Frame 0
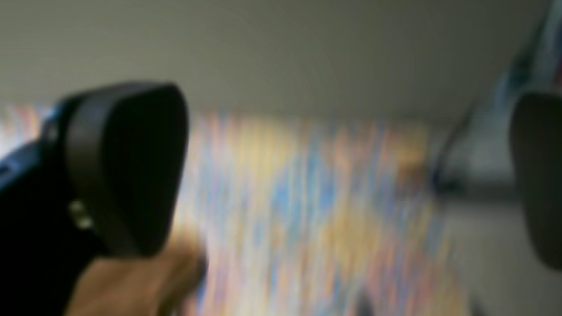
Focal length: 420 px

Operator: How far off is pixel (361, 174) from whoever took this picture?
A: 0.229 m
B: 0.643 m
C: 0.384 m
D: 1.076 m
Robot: B: 0.643 m
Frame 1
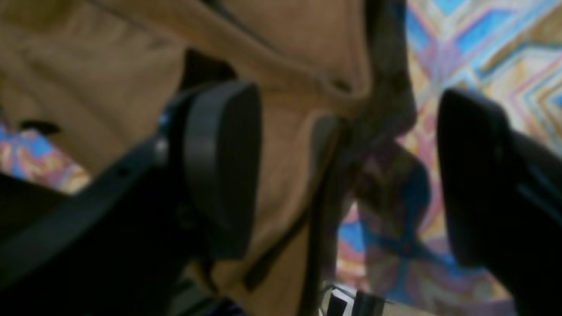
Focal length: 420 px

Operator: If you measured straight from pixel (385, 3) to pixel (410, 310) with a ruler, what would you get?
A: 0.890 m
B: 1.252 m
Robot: A: 0.890 m
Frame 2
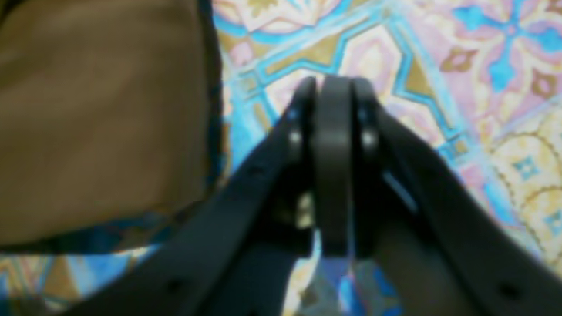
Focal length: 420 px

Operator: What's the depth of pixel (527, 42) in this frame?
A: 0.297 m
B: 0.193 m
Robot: B: 0.193 m
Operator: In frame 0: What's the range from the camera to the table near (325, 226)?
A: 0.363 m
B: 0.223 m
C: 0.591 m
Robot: C: 0.591 m
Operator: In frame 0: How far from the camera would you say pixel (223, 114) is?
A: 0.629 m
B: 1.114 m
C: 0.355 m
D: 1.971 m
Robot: A: 0.629 m
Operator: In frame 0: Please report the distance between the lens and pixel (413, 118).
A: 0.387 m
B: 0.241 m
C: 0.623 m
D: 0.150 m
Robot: C: 0.623 m
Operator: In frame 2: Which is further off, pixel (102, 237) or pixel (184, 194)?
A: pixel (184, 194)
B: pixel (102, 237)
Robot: B: pixel (102, 237)
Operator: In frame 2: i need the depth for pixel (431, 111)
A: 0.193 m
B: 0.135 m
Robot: A: 0.193 m
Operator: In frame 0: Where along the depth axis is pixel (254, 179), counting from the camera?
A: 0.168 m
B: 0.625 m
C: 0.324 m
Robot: B: 0.625 m
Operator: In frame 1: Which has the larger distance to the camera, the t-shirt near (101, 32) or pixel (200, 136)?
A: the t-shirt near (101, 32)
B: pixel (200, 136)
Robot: A: the t-shirt near (101, 32)
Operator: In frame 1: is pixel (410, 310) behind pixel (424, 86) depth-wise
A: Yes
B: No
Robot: A: Yes
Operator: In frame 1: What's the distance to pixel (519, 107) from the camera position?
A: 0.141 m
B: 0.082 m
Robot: A: 0.141 m
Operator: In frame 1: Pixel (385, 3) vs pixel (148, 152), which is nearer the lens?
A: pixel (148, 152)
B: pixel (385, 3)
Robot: A: pixel (148, 152)
